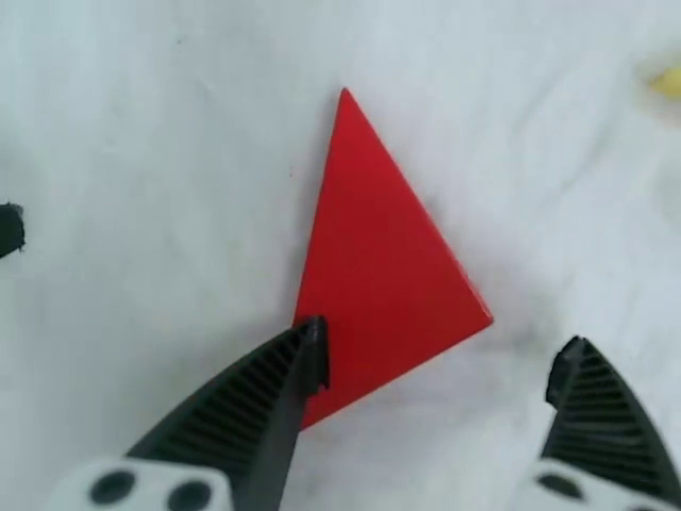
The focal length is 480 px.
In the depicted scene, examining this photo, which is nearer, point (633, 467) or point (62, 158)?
point (633, 467)

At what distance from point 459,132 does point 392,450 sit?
0.311 ft

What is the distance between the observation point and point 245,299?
0.143 m

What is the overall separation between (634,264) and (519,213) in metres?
0.033

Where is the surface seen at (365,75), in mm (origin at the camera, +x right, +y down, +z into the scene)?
(4, -49, 130)

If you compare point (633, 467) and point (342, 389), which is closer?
point (633, 467)

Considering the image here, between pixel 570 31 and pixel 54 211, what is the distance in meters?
0.153

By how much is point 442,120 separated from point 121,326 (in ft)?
0.373

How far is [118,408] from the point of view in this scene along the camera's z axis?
15.4 centimetres

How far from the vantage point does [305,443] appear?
0.148 metres

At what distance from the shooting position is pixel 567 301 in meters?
0.133

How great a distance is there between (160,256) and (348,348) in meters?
0.063

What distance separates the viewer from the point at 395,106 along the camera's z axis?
13.0cm

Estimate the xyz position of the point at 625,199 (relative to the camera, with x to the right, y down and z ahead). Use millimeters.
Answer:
(72, -15, 127)

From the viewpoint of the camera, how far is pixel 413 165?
0.132 metres

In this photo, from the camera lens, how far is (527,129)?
12.7cm

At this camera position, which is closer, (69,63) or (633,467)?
(633,467)

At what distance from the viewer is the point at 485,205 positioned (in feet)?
0.432

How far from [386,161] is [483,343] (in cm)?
5.8

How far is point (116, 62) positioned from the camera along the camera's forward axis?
0.136 meters

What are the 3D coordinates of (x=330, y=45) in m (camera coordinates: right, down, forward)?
(-0.006, -0.057, 0.129)
